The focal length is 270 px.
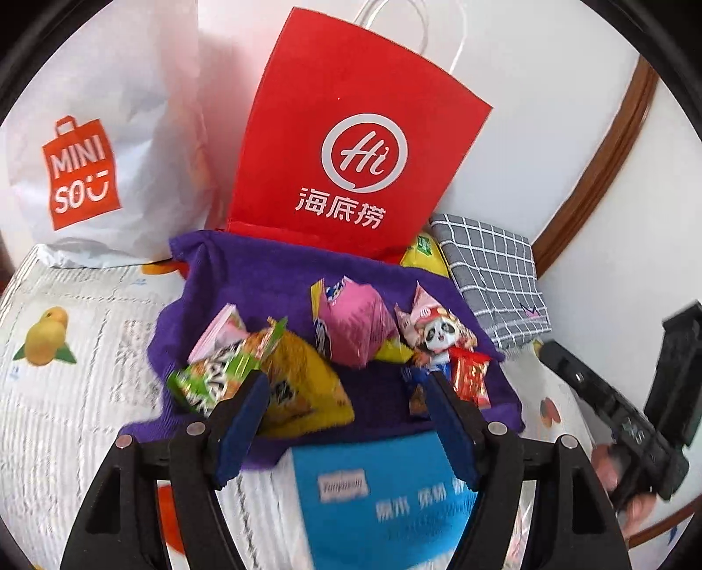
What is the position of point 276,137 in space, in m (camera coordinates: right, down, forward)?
(-0.061, -0.145, 0.197)

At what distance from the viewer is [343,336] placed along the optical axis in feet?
0.654

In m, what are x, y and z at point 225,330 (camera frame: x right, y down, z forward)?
(-0.083, 0.018, 0.171)

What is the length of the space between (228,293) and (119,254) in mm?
131

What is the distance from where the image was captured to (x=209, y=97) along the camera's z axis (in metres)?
0.214

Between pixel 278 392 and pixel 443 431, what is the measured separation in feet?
0.351

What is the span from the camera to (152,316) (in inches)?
7.55

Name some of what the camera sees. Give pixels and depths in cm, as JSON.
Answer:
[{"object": "blue printed pack", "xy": [376, 486], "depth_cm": 11.9}, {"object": "purple bin", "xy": [264, 272], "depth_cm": 27.6}, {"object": "pink packet", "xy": [355, 325], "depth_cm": 20.2}]

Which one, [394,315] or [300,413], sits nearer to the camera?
[300,413]

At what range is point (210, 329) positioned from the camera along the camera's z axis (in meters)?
0.173

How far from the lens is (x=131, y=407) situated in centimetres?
13.7

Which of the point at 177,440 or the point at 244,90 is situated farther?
the point at 244,90

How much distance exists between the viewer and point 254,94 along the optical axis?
9.04 inches

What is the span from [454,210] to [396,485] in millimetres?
446

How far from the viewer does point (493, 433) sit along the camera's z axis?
2.57 inches

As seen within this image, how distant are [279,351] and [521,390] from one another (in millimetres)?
352

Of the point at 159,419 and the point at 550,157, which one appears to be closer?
the point at 159,419

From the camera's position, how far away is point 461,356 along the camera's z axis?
24.7 cm
